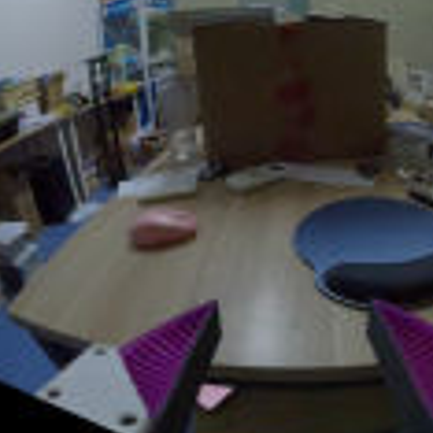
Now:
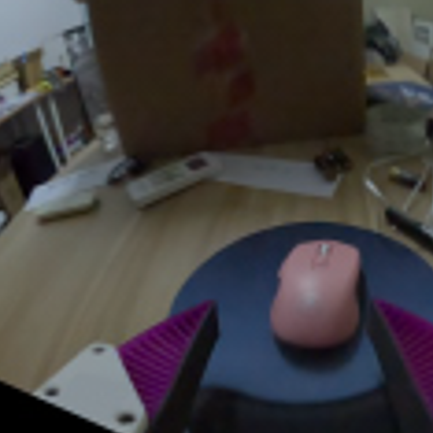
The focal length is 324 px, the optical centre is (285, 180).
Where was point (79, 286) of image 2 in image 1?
[211, 235]
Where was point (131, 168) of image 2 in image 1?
[218, 170]
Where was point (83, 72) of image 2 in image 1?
[168, 94]
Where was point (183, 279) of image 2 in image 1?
[294, 225]
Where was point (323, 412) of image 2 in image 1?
[402, 267]
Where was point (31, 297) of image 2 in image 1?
[163, 246]
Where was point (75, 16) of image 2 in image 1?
[95, 46]
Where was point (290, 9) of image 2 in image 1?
[342, 66]
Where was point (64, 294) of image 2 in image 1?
[199, 240]
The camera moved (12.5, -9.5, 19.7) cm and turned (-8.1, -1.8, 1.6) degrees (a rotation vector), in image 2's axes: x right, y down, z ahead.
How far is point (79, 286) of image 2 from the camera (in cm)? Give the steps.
In image 1: (211, 235)
Lens distortion: too large to triangulate
Depth by eye ≈ 27.6 cm
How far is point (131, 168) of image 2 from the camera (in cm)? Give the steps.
In image 1: (218, 170)
Lens distortion: too large to triangulate
Depth by eye ≈ 47.6 cm
